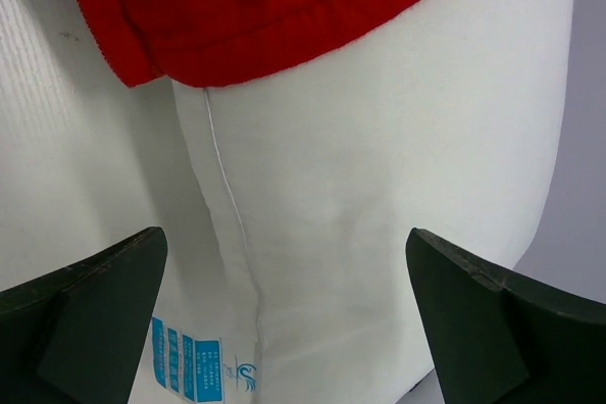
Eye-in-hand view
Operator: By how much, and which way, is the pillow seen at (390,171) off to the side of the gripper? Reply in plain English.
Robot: That's 0.045 m right.
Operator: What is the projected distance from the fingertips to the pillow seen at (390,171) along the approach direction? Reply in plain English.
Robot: The pillow seen at (390,171): 0.033 m.
